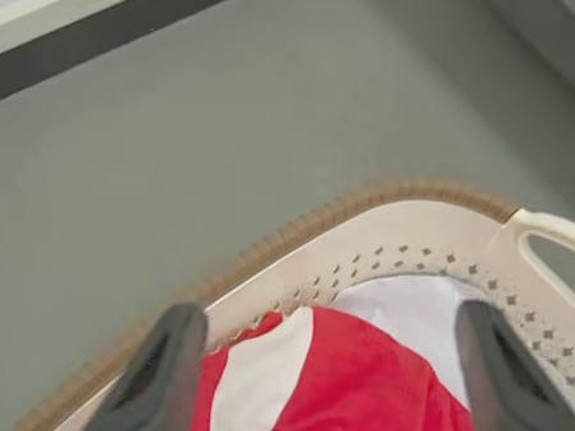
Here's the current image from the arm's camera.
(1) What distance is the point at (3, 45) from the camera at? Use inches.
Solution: 18.4 inches
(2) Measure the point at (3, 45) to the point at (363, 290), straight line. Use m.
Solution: 0.321 metres
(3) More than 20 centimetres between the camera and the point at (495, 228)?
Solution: Yes
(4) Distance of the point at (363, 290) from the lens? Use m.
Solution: 0.345 metres
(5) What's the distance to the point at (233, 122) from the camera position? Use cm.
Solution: 49.8 centimetres
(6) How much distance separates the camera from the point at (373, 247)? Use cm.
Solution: 32.3 centimetres
